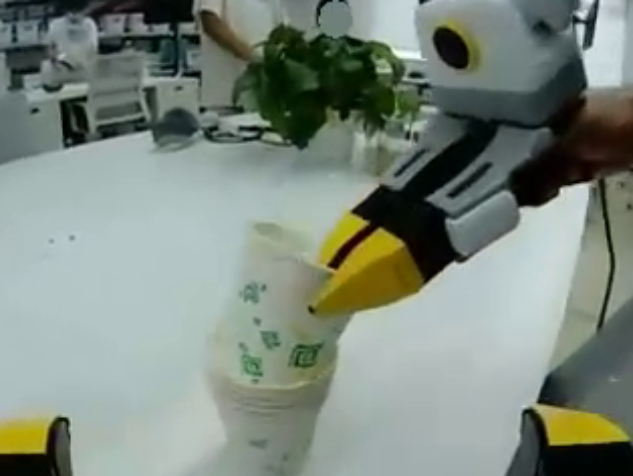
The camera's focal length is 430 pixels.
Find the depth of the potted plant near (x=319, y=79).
Somewhere near 31.2 inches.

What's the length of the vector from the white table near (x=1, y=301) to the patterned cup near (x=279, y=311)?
Looks like 15.9 inches.

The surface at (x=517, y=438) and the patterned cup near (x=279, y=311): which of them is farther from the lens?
I'd go with the surface at (x=517, y=438).

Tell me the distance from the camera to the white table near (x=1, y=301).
Looks like 15.6 inches.

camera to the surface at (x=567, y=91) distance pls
6.7 inches.

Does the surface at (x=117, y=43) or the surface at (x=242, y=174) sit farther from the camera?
Probably the surface at (x=117, y=43).

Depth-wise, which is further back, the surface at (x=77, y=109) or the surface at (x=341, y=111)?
The surface at (x=77, y=109), it's more distant.

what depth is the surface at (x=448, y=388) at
Depth: 13.5 inches.

